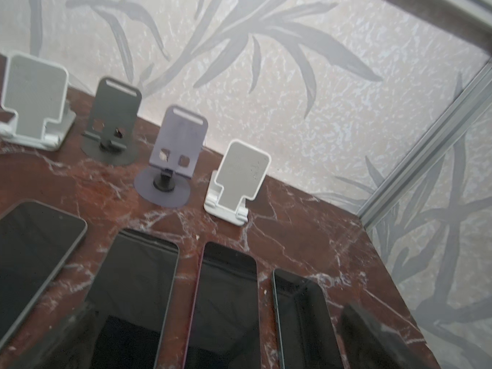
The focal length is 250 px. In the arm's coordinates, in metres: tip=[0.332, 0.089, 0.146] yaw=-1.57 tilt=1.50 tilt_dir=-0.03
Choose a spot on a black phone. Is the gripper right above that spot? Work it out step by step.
Black phone: at (312, 367)
Where the gripper would land: below the picture
Gap right in the picture ≈ 0.153 m
Gap up in the picture ≈ 0.056 m
Picture right, in the arm's axes = (cos(yaw), sin(yaw)) = (cos(-1.57), sin(-1.57)) = (0.001, -1.000)
Picture up, in the arm's axes = (-sin(yaw), cos(yaw)) = (1.000, 0.001)
Move = gap right × picture right + gap up × picture up = 0.153 × (0.001, -1.000) + 0.056 × (1.000, 0.001) = (0.056, -0.153) m
New position = tip + move = (0.332, 0.089) + (0.056, -0.153) = (0.388, -0.064) m
Length of the move = √(0.056² + (-0.153)²) = 0.163 m
Lined up (within 0.02 m)? 0.163 ≥ 0.02, so no
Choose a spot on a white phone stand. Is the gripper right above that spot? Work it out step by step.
White phone stand: at (35, 83)
Where the gripper would land: below the picture
Gap right in the picture ≈ -0.217 m
Gap up in the picture ≈ 0.268 m
Picture right, in the arm's axes = (cos(yaw), sin(yaw)) = (cos(-1.57), sin(-1.57)) = (0.001, -1.000)
Picture up, in the arm's axes = (-sin(yaw), cos(yaw)) = (1.000, 0.001)
Move = gap right × picture right + gap up × picture up = -0.217 × (0.001, -1.000) + 0.268 × (1.000, 0.001) = (0.268, 0.217) m
New position = tip + move = (0.332, 0.089) + (0.268, 0.217) = (0.600, 0.306) m
Length of the move = √(0.268² + 0.217²) = 0.345 m
Lined up (within 0.02 m)? 0.345 ≥ 0.02, so no
